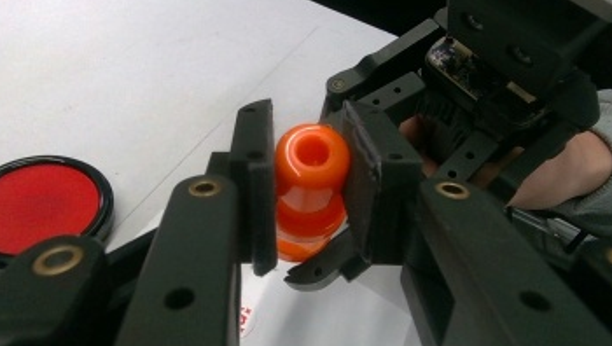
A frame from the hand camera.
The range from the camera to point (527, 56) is 119 mm.
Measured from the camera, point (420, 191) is 74 mm away.
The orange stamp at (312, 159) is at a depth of 98 mm.
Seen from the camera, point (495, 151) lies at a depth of 141 mm.
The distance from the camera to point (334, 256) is 131 mm.
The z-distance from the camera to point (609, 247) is 63 mm.
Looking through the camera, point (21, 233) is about 168 mm away.
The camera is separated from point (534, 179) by 167 mm.
